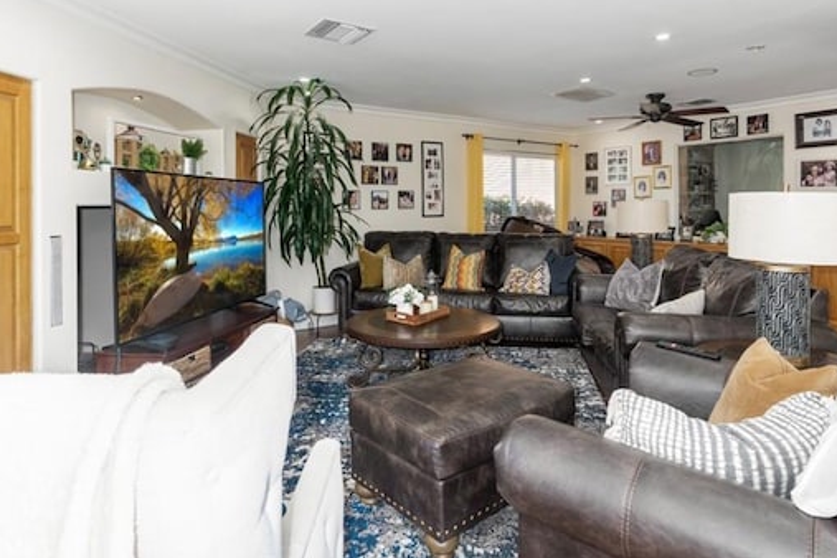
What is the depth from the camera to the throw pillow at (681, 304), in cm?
294.9
